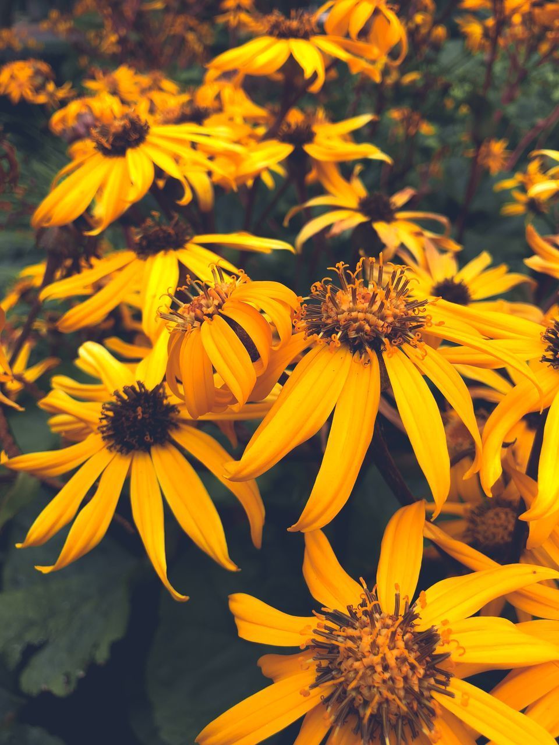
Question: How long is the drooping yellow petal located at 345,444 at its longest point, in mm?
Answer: 39

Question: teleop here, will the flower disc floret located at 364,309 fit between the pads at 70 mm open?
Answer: Yep

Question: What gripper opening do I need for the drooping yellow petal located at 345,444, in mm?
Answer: 8

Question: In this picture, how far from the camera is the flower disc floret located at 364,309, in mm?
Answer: 219

